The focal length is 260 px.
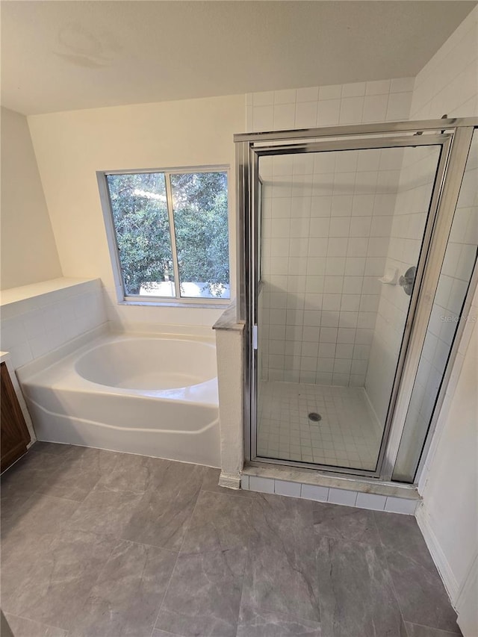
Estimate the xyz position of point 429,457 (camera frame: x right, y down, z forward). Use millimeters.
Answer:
(964, 702, 1326)

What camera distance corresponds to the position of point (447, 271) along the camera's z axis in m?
1.17

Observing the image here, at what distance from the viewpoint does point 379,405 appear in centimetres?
189

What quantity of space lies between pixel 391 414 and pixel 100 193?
2.85 metres

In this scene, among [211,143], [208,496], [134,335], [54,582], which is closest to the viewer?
[54,582]

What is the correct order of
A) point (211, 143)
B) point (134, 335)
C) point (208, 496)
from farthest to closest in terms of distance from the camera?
point (134, 335) → point (211, 143) → point (208, 496)

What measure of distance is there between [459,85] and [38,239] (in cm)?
316

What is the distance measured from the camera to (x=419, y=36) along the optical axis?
4.40 feet

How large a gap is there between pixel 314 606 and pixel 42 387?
6.42ft

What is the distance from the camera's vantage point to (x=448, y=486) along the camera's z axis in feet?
3.87

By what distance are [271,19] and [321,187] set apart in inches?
40.7

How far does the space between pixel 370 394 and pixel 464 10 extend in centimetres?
224

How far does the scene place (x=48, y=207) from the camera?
8.13 ft

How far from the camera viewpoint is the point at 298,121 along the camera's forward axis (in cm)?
191

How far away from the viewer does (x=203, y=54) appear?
4.83 feet

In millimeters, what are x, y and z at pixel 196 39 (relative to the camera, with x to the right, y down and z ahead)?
(-222, -1441, 1358)

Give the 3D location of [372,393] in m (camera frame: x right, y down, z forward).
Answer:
(1.08, 0.61, 2.13)

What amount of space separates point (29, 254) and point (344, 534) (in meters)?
3.12

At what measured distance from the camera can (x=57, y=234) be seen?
255cm

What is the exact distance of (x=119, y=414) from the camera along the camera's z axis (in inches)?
69.2

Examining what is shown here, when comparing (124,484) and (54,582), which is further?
(124,484)

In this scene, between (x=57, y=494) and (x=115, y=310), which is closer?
(x=57, y=494)

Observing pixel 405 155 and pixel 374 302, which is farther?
pixel 374 302
